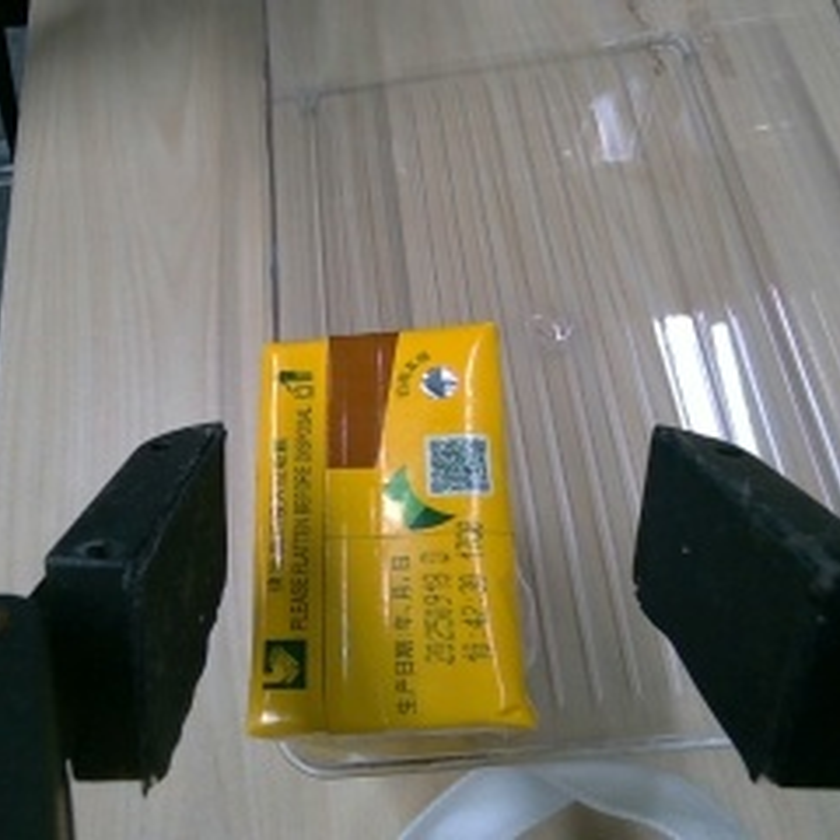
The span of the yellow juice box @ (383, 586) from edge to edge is 3.8cm.
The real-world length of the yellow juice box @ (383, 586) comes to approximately 6.1cm.
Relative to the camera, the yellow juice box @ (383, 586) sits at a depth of 11.0cm.
